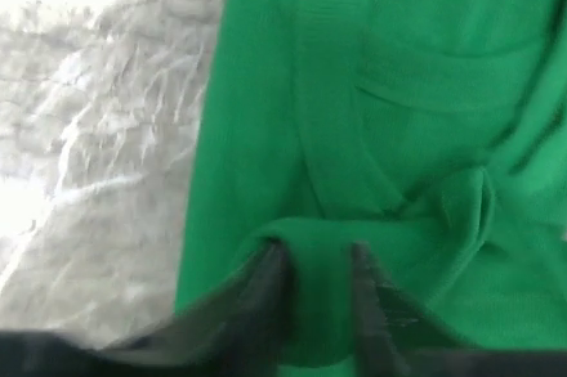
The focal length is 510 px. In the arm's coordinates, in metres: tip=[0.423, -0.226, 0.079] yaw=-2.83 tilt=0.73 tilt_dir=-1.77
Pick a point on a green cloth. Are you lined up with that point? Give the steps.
Green cloth: pixel (427, 35)
Where the gripper would land if it went straight down: (298, 232)
Offset right in the image ~ 0.064 m
Offset up in the image ~ 0.065 m
Image right, in the arm's axes = (cos(yaw), sin(yaw)) = (cos(-2.83), sin(-2.83)) = (-0.952, -0.307)
Image up, in the arm's axes = (-sin(yaw), cos(yaw)) = (0.307, -0.952)
Move = offset right * image right + offset up * image up = 0.064 * (-0.952, -0.307) + 0.065 * (0.307, -0.952) = (-0.041, -0.082) m
Goal = tip + move = (0.423, -0.226) + (-0.041, -0.082) = (0.382, -0.308) m
Length of the move = sqrt((-0.041)**2 + (-0.082)**2) = 0.092 m
Lined up (within 0.02 m)? 0.092 >= 0.02, so no
